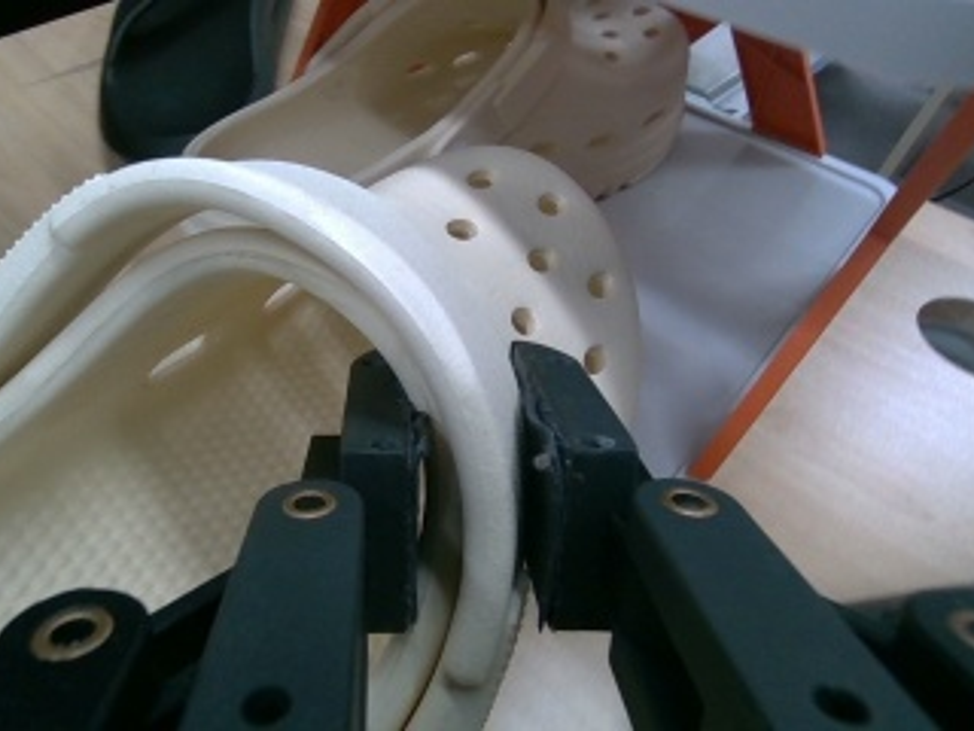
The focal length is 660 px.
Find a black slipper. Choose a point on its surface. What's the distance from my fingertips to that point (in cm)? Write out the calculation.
Where the fingertips would meet: at (458, 403), depth: about 11.2 cm
Black slipper: at (190, 62), depth: about 37.4 cm
Forward = object depth - fingertip depth = 37.4 - 11.2 = 26.2 cm
Right of the fingertips: about -13.2 cm
Down from the fingertips: about -17.8 cm
Distance = sqrt(forward^2 + right^2 + down^2) = sqrt(26.2^2 + (-13.2)^2 + (-17.8)^2) = 34.3 cm
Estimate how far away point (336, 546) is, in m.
0.064
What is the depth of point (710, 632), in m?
0.053
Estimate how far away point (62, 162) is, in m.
0.352
